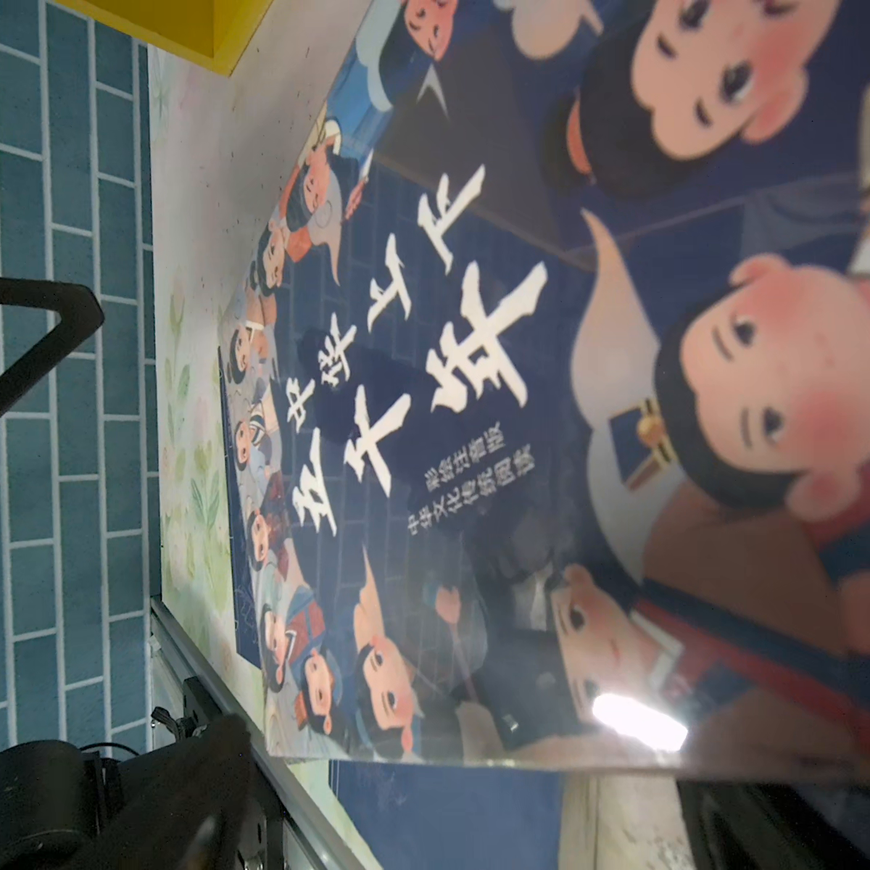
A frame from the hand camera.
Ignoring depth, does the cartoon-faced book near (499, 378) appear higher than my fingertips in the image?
Yes.
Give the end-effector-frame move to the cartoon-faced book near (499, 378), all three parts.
0.010 metres right; 0.057 metres up; 0.031 metres forward.
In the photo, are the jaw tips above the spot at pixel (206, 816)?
Yes.
